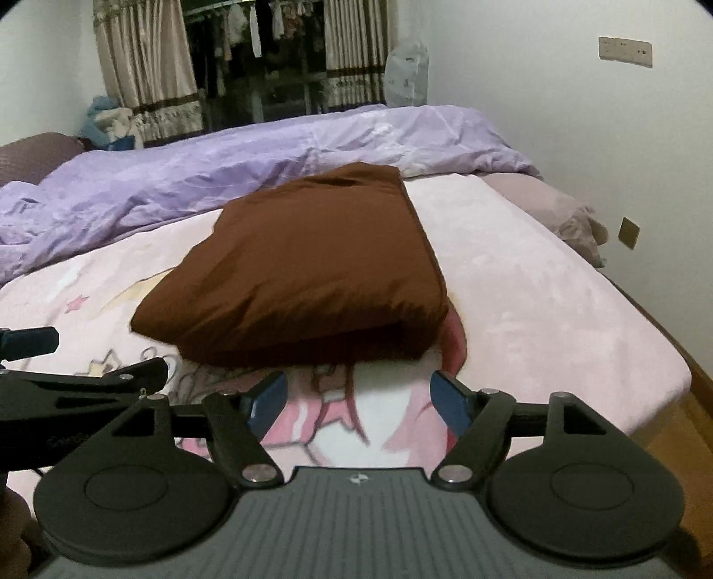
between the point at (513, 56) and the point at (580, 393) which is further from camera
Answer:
The point at (513, 56)
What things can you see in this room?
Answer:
There is a bed with a pale pink cartoon-print sheet, a folded brown cloth, a purple blanket, pillows, curtains, hanging clothes, wall sockets and a black gripper.
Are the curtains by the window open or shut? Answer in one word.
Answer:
Open
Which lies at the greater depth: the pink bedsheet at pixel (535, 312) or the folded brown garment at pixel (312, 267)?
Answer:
The pink bedsheet
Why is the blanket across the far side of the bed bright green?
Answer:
It's actually light purple.
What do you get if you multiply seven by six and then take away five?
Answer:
Thirty-seven
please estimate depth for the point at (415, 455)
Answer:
21.6 cm
